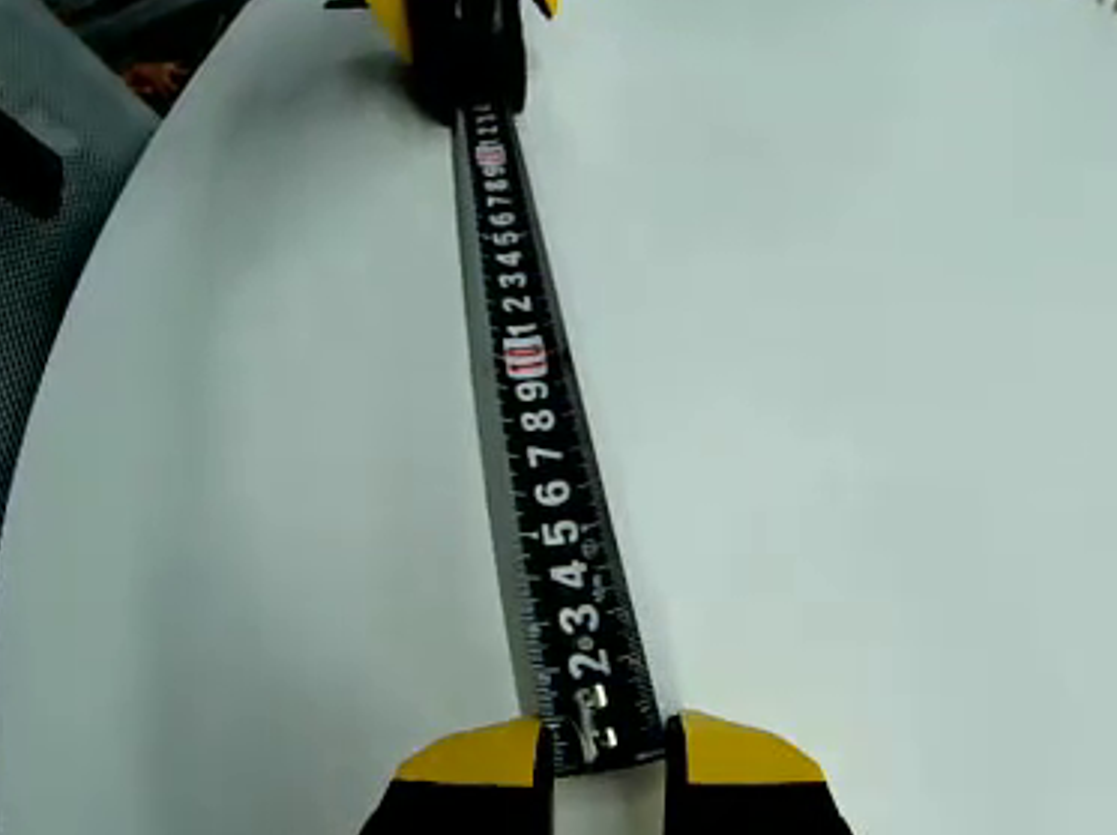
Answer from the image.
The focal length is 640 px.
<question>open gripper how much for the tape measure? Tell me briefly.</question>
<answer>roughly 1 in</answer>
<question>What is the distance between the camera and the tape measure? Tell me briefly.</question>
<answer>5 in.</answer>
